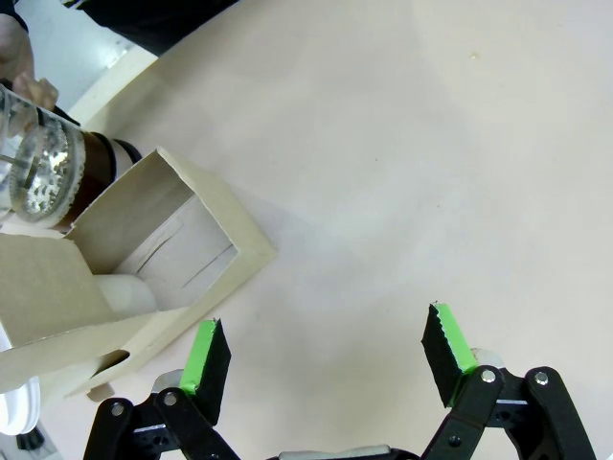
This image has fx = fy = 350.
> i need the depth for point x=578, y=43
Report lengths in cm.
23.9 cm
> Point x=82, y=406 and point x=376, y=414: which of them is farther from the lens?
Point x=82, y=406
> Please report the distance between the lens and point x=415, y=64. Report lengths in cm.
26.4 cm
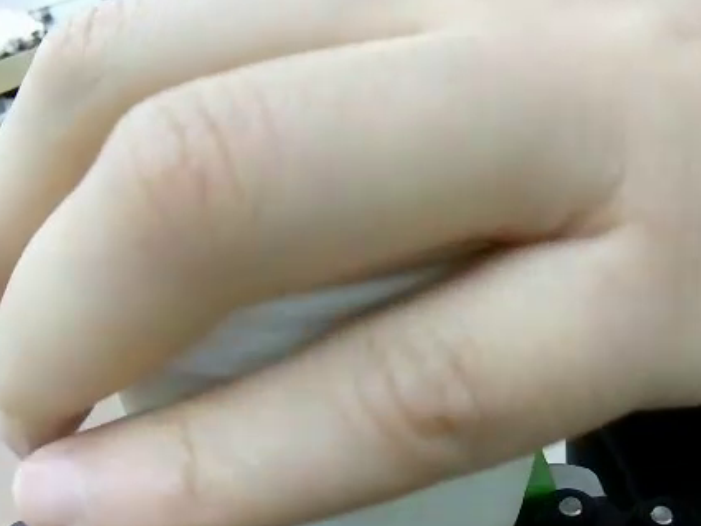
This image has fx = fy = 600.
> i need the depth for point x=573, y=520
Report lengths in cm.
9.5 cm
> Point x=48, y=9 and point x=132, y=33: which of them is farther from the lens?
Point x=48, y=9
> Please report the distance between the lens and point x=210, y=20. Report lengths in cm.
6.5 cm
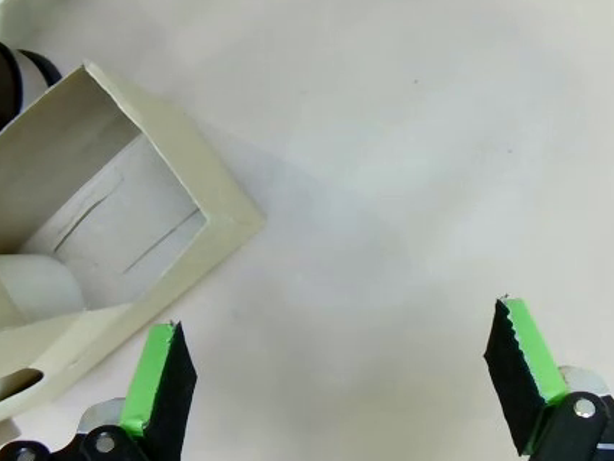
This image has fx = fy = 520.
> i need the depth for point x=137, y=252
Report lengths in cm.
27.7 cm
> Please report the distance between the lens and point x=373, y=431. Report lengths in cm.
25.5 cm
